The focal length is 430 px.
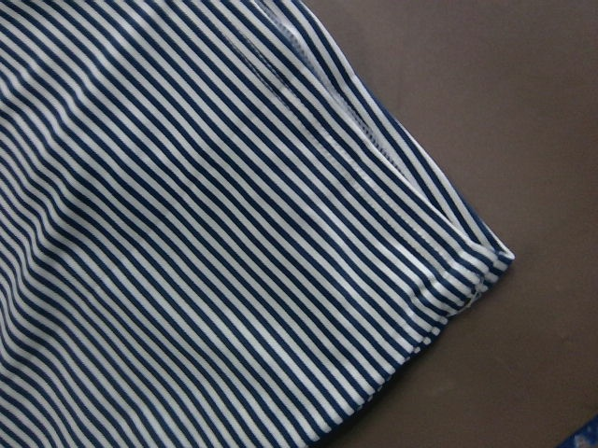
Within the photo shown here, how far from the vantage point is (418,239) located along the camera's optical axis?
0.202 meters

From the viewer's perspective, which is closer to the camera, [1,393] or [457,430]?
[457,430]

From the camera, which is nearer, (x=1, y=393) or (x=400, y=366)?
(x=400, y=366)

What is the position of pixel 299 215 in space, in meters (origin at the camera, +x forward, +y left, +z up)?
(0.205, 0.000, 0.004)

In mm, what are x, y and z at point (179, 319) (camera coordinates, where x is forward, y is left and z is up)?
(212, 59, -48)

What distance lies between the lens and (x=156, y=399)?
0.710ft

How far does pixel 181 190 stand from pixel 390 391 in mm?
140

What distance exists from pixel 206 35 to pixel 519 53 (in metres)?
0.148

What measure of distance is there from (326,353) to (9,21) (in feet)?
0.759

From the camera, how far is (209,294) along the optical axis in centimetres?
21.1

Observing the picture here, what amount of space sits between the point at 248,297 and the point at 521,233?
0.434 ft

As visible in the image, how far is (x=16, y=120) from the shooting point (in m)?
0.220

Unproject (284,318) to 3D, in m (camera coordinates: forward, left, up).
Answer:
(0.209, 0.008, -0.046)

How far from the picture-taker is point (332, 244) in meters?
0.205

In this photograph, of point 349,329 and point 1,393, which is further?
point 1,393

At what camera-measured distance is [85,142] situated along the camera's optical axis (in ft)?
0.689

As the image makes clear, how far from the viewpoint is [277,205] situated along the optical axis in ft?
0.674

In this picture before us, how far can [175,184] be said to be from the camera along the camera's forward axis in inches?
8.35

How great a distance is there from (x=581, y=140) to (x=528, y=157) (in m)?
0.025

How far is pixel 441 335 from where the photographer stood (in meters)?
0.205

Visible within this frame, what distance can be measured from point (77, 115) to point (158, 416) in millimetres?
155
